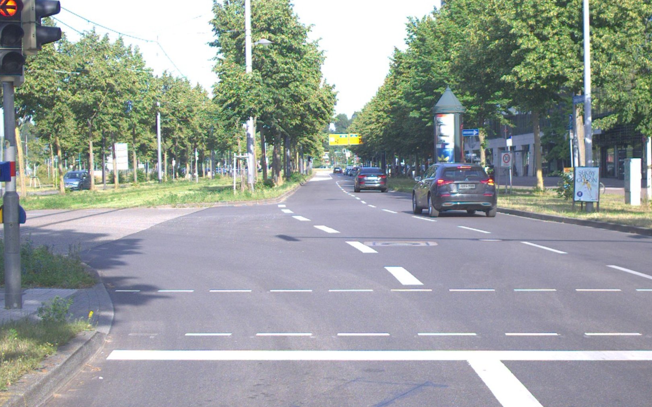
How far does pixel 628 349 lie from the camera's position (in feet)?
36.4

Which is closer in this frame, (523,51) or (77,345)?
(77,345)

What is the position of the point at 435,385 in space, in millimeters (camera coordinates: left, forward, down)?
(-747, 9368, 1230)

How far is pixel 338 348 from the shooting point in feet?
36.4

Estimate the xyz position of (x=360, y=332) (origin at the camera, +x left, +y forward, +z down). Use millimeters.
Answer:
(-308, 12236, 1144)

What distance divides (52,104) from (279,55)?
11.4 metres

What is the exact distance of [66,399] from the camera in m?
8.74

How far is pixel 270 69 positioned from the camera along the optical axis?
6646 cm

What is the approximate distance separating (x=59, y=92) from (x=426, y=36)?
20.2 m

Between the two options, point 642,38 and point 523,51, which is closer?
point 642,38

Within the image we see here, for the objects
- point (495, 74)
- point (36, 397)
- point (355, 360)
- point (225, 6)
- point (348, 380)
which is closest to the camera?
point (36, 397)

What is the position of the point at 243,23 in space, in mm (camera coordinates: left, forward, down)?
(3883, 64812, -8440)

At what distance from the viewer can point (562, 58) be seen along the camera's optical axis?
4412 centimetres

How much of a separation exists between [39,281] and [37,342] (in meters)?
6.04

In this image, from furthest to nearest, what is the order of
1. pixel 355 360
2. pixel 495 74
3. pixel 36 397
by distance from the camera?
1. pixel 495 74
2. pixel 355 360
3. pixel 36 397

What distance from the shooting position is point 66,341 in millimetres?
10281

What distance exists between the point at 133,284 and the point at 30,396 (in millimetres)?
8962

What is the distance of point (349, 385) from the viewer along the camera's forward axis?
9.38 m

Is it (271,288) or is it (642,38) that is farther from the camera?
(642,38)

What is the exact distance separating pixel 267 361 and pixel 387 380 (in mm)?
1272

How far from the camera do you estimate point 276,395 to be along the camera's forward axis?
8.98 meters

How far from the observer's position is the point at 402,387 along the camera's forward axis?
9.18 m

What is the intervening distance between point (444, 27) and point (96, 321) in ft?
212
